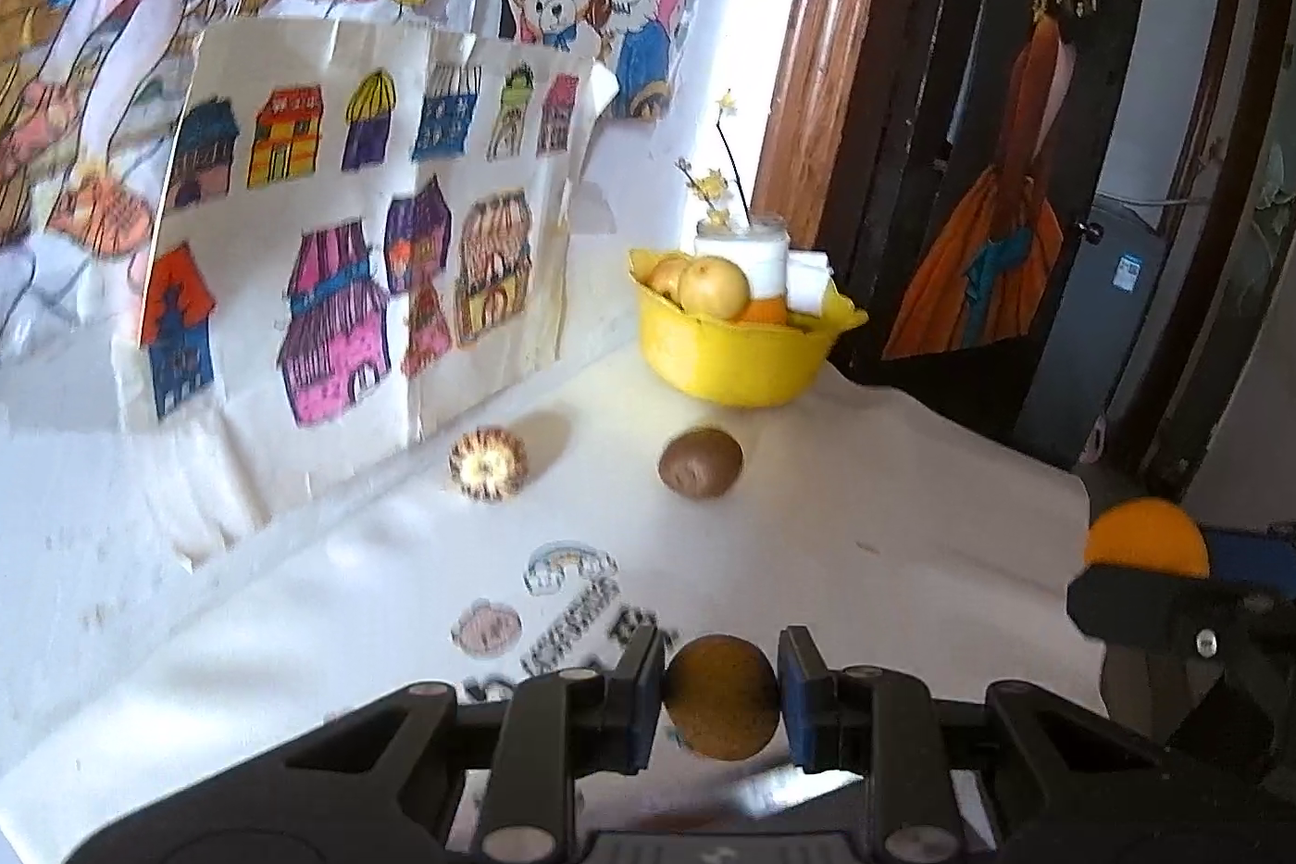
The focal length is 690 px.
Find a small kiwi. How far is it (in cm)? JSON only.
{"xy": [701, 461], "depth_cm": 46.7}
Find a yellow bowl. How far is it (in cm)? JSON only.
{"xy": [716, 361], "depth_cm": 56.1}
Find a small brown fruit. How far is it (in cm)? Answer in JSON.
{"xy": [721, 695], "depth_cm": 12.2}
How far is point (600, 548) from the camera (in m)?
0.429
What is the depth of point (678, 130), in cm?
59.5
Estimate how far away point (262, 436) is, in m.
0.307
